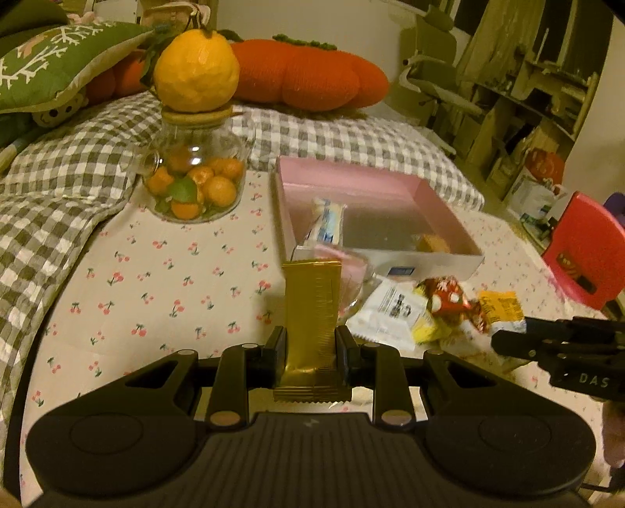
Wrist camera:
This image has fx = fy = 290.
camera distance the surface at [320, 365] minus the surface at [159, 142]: -13.7 cm
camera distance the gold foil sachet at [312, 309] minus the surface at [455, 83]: -159.6 cm
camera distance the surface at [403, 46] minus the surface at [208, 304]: 144.1 cm
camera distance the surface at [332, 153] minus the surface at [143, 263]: 18.4 cm
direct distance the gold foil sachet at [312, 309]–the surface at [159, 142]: 26.7 cm
